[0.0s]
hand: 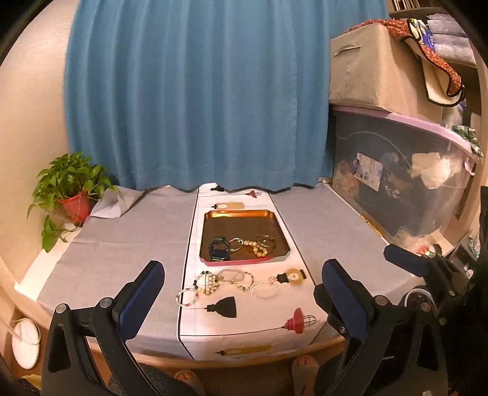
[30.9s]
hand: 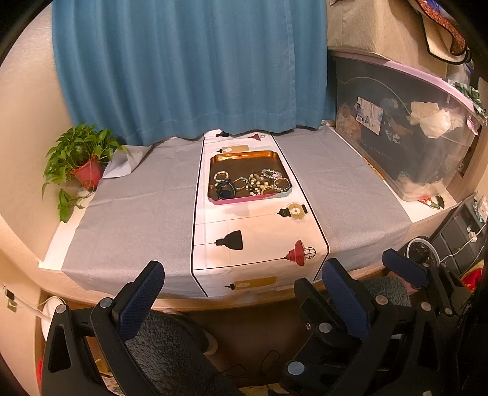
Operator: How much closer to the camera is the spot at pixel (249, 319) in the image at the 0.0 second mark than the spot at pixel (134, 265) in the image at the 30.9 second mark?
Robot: 6.9 centimetres
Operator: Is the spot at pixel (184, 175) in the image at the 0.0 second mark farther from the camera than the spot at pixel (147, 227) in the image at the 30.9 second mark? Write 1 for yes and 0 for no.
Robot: 1
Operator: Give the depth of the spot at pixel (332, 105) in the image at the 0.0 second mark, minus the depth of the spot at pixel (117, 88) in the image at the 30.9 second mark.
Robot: 15.9 centimetres
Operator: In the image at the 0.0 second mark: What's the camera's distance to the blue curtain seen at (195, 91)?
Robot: ~66.3 centimetres
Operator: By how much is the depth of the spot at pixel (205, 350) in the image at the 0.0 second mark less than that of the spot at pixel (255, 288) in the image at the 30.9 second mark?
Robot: 16.5 centimetres
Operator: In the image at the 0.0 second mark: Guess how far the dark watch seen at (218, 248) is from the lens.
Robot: ~52.9 centimetres
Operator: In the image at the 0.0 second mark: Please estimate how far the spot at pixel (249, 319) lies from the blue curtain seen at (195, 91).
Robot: ~81.7 centimetres
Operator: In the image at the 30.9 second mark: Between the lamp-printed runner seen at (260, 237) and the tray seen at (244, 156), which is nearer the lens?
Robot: the lamp-printed runner
